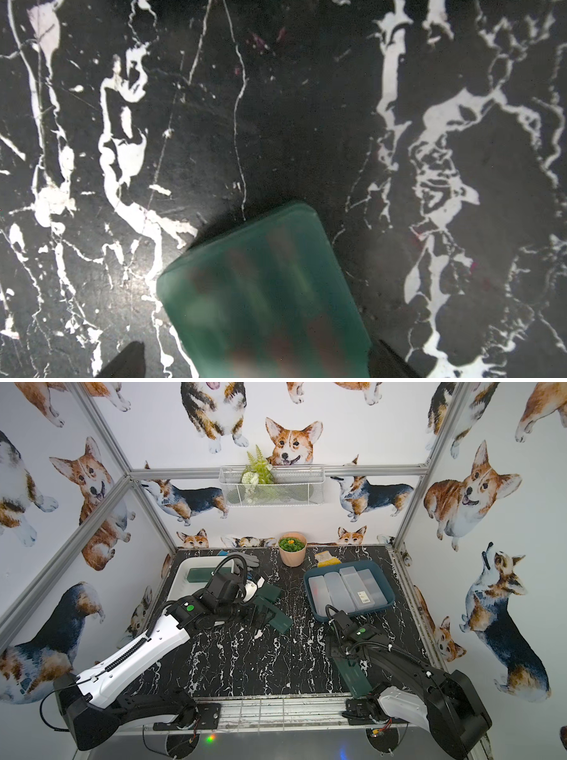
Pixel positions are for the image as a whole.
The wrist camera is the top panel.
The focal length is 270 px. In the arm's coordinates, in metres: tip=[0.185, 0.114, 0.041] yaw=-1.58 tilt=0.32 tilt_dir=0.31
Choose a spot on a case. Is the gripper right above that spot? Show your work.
Case: at (267, 312)
Spot straight below the gripper: (261, 341)
Error right in the image ~ 0.003 m
Error up in the image ~ 0.011 m
Image right, in the arm's axes = (cos(yaw), sin(yaw)) = (cos(-1.58), sin(-1.58)) = (-0.009, -1.000)
Image up, in the arm's axes = (-sin(yaw), cos(yaw)) = (1.000, -0.009)
Move = error right * image right + error up * image up = 0.003 * (-0.009, -1.000) + 0.011 * (1.000, -0.009) = (0.011, -0.003) m
Goal = tip + move = (0.185, 0.114) + (0.011, -0.003) = (0.196, 0.111) m
Distance to move = sqrt(0.011**2 + (-0.003)**2) = 0.011 m
Lined up (within 0.02 m)? 0.011 < 0.02, so yes
